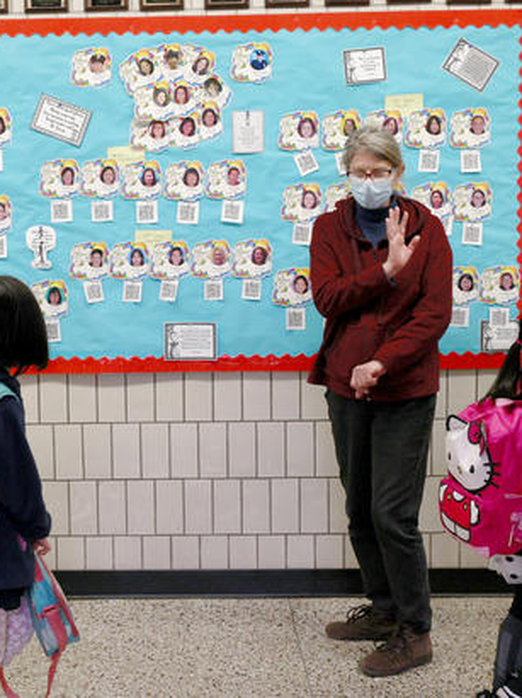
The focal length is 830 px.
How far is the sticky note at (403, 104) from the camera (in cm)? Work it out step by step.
Edge pixels: (384, 106), (423, 103)
Physical span ≈ 13.3 cm
Span in pixels = √((423 − 384)² + (106 − 103)²) = 39 px
Depth = focal length × physical span ÷ span in pixels = 830 × 13.3 ÷ 39 = 283.1 cm
